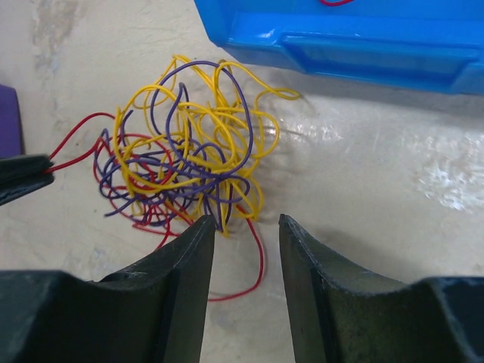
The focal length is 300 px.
What's the fingertip-to-target distance if the target is the purple block? No need to be exact. Write numbers in words.
thirty-two centimetres
Give me the range from the camera to the blue bin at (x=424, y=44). No need to be exact. Write numbers in words.
ten centimetres
what's the side-to-side gap from the fingers to the blue bin
No need to be exact. Write numbers in words.
six centimetres to the right
